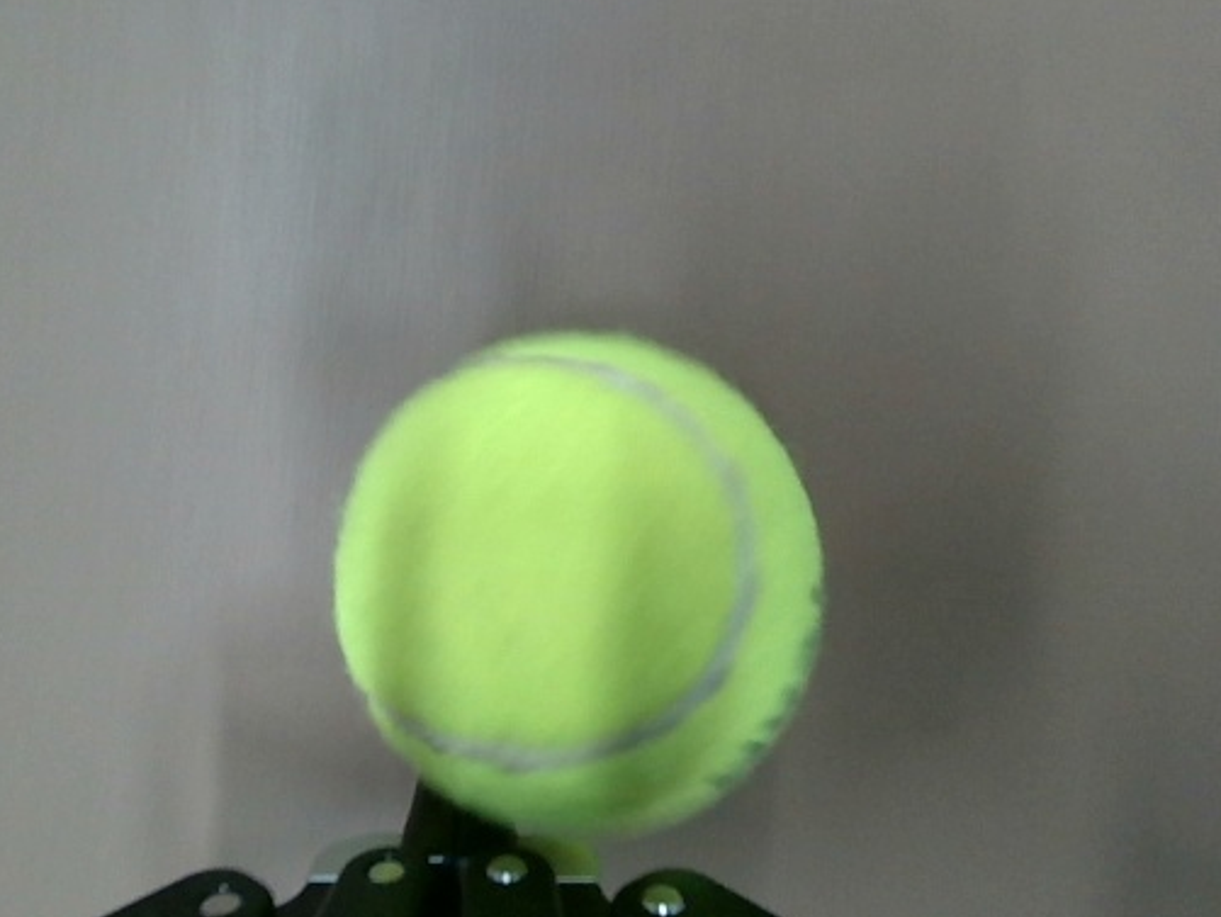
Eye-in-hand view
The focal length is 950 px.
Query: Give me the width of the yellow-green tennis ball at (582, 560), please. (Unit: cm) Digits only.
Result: 6.2
